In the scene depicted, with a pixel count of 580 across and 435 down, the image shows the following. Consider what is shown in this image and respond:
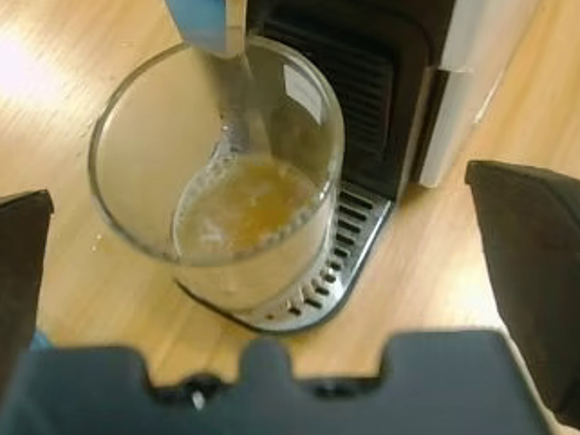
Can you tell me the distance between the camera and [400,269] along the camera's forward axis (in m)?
0.24

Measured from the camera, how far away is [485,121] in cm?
26.5

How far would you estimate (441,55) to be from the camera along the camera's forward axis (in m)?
0.14

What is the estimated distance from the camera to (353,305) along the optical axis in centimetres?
23.5

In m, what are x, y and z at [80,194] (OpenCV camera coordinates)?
(-0.107, -0.012, 0.269)

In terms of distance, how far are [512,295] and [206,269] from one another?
0.225 feet

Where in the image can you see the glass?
(215, 175)

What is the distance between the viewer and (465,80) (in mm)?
169

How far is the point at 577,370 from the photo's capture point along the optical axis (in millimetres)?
85

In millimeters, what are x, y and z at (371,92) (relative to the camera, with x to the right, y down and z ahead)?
(24, -37, 164)

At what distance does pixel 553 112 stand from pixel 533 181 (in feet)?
0.61

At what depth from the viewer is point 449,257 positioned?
0.788ft

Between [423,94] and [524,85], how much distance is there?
0.14 meters

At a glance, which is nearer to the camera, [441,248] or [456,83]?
[456,83]

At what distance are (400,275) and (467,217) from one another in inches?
1.62

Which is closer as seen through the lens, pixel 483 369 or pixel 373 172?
pixel 483 369

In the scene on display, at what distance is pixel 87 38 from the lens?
1.018ft

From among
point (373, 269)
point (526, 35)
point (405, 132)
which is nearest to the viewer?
point (405, 132)
